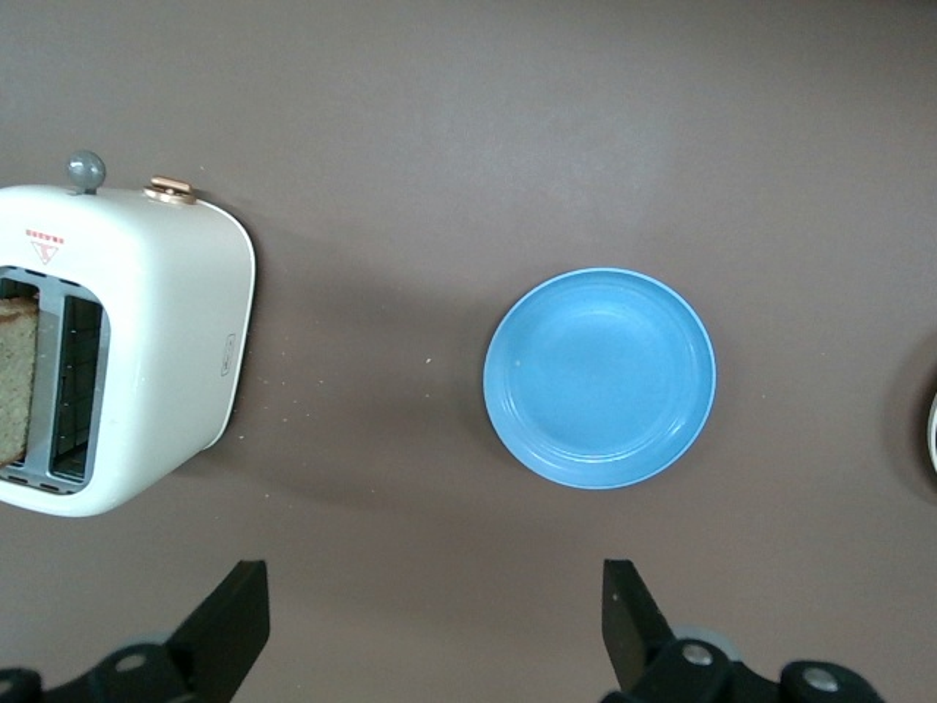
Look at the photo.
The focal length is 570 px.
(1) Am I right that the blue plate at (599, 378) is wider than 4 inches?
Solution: yes
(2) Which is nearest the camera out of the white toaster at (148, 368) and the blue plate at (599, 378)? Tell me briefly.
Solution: The white toaster is closer to the camera.
